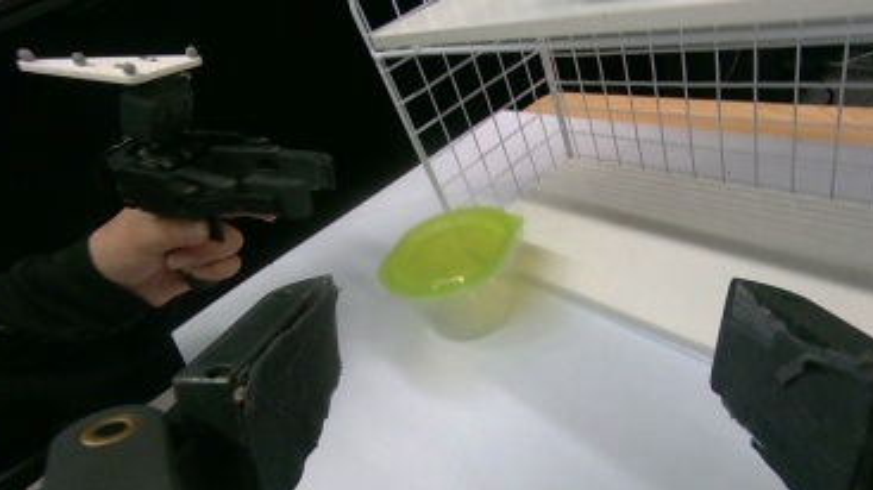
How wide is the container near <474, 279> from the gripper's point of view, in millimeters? 100 mm.
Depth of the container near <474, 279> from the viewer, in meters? 0.342 m.
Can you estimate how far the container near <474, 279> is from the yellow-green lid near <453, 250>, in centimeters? 6.7 cm.
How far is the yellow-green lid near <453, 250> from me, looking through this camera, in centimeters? 40.3 cm.
